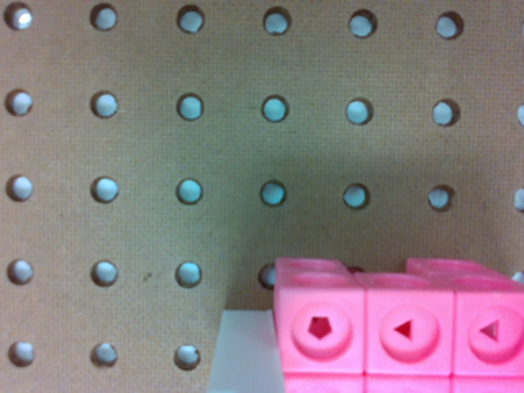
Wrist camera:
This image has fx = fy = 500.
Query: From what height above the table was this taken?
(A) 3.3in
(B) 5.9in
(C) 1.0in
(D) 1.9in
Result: B
